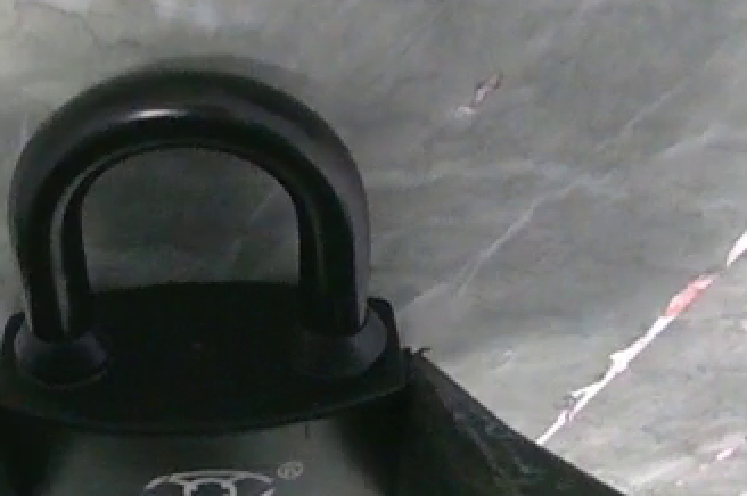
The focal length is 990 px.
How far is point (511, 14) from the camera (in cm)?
10.9
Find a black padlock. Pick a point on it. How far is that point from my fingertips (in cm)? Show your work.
Where the fingertips would meet: at (207, 365), depth ≈ 14.9 cm
Black padlock: at (199, 401), depth ≈ 12.0 cm
Forward = object depth - fingertip depth = 12.0 - 14.9 = -2.9 cm
Right of the fingertips ≈ 0.0 cm
Down from the fingertips ≈ 0.1 cm
Total distance = sqrt(forward^2 + right^2 + down^2) = sqrt((-2.9)^2 + 0.0^2 + 0.1^2) = 2.9 cm
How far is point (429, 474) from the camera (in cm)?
9.8
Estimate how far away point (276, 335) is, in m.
0.128
